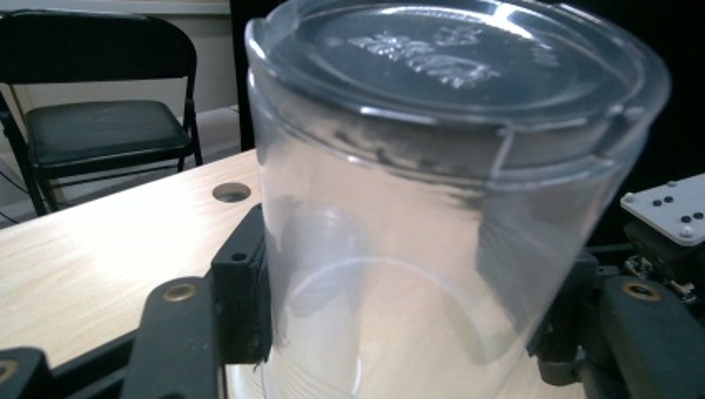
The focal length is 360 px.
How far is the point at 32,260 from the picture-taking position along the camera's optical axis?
34.2 cm

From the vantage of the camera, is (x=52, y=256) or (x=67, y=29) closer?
(x=52, y=256)

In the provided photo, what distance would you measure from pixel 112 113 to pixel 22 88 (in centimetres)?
29.1

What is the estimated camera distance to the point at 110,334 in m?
0.292

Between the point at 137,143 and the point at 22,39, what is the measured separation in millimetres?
327

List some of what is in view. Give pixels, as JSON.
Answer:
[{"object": "clear cup", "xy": [431, 206]}]

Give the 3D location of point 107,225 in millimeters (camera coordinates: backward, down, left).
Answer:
(-396, 28, 271)

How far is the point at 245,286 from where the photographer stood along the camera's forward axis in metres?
0.073

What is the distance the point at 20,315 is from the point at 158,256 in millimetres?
111

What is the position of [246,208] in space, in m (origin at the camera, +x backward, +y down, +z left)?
(-0.459, 0.011, 0.135)

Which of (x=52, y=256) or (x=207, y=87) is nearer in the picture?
(x=52, y=256)

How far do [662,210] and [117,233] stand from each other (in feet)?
1.577

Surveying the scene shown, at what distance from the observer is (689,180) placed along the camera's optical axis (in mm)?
236

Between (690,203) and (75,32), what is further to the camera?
(75,32)

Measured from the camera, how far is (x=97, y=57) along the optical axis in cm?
84.3

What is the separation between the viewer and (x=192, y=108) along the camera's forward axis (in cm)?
110.3

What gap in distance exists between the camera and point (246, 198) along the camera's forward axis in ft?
1.558

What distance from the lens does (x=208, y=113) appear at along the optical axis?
5.743ft
